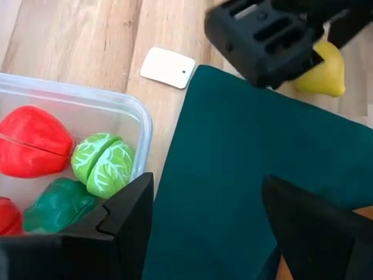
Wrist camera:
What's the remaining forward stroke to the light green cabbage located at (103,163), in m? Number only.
0.077
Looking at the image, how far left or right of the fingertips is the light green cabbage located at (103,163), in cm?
7.0 left
